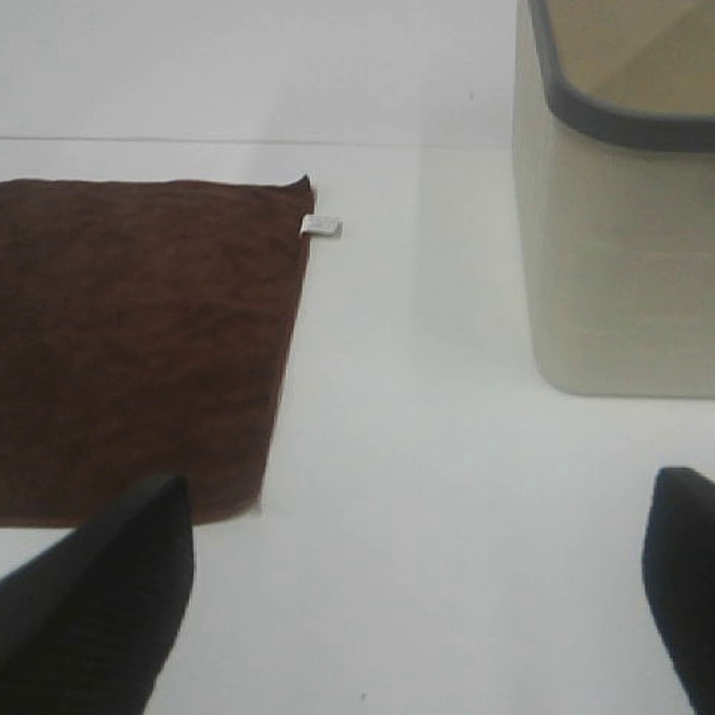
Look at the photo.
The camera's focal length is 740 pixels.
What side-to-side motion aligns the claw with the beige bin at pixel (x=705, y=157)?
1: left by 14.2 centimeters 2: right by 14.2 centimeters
2
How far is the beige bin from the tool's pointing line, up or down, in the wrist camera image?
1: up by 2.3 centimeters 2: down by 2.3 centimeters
1
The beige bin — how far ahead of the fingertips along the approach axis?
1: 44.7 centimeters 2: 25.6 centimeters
2
